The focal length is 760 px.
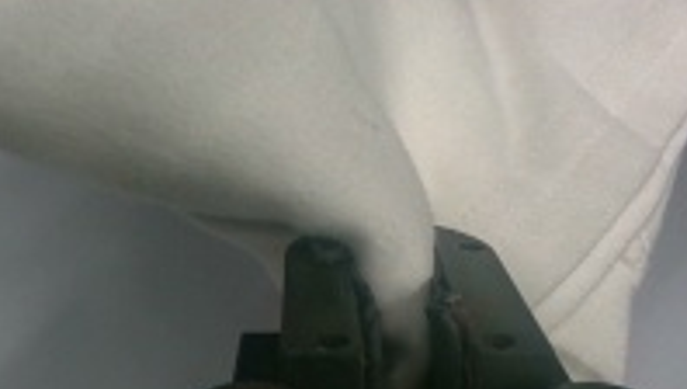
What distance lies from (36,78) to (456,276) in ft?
0.166

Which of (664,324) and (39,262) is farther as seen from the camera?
(664,324)

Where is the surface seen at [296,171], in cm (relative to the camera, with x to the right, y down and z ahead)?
(-0.5, -0.2, 8.1)

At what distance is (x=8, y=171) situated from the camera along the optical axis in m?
0.205

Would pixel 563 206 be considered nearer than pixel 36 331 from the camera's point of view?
Yes

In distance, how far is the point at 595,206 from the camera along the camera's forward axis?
3.99 inches

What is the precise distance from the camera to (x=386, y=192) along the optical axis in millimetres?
85

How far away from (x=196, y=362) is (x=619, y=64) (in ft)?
0.441

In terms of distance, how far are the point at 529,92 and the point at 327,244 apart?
0.122 ft

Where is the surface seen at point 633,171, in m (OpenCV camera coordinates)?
(0.039, -0.003, 0.103)

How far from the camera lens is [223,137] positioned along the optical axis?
79mm

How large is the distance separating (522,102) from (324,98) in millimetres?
33

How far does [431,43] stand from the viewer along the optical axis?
0.098 metres

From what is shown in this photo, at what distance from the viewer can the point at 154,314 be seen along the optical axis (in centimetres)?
20.0

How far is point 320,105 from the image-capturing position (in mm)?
83

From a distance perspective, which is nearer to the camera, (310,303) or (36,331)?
(310,303)

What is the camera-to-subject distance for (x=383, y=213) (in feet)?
0.278

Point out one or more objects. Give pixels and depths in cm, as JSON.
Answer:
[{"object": "cloth", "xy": [150, 43], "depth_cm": 7.7}]
